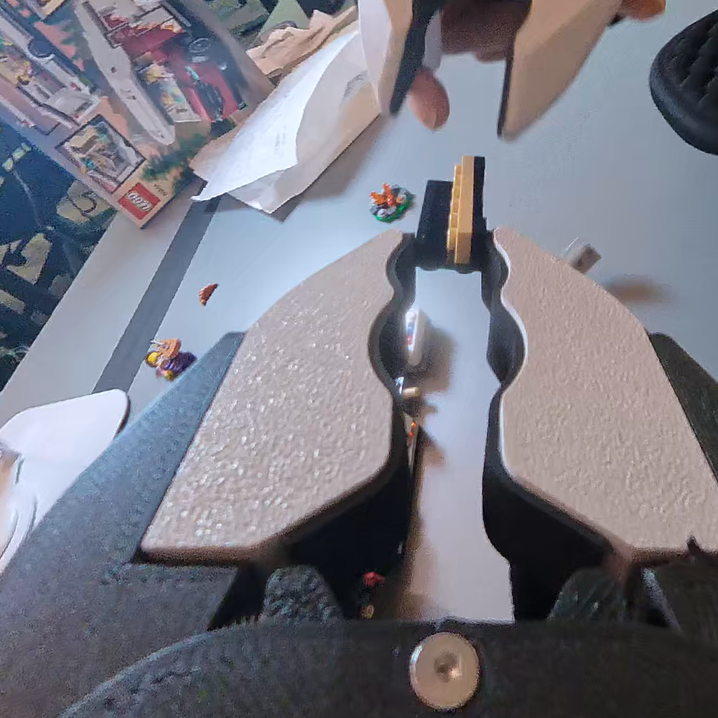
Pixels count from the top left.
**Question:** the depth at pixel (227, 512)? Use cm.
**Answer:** 7 centimetres

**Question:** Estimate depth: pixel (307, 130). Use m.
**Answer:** 0.48 metres

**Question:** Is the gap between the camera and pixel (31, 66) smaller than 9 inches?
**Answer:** no

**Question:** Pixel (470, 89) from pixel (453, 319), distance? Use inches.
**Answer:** 9 inches

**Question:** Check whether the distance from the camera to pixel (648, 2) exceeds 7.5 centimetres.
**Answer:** yes

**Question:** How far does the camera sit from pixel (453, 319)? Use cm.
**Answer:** 34 centimetres

